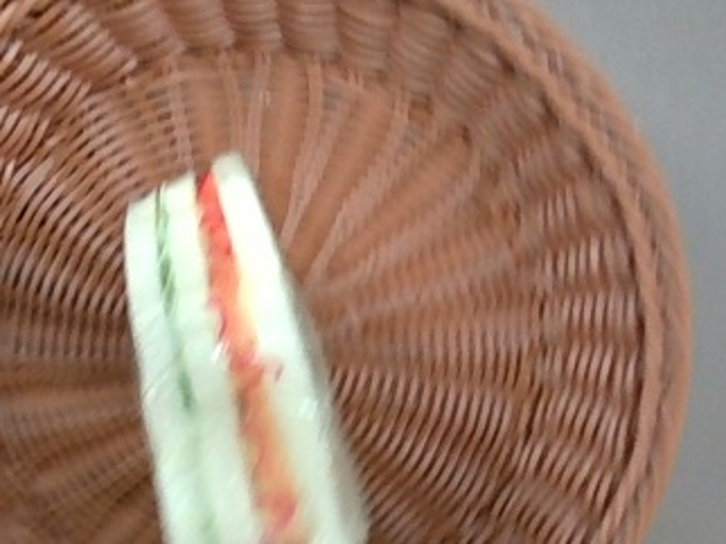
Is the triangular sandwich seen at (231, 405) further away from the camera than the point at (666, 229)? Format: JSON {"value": false}
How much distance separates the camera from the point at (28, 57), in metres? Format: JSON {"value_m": 0.289}
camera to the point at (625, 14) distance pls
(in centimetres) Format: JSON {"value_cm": 33.9}
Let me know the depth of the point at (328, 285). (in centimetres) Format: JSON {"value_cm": 32.9}
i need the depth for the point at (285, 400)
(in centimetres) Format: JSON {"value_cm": 24.3}
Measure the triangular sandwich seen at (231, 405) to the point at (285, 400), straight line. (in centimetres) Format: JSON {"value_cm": 1.5}
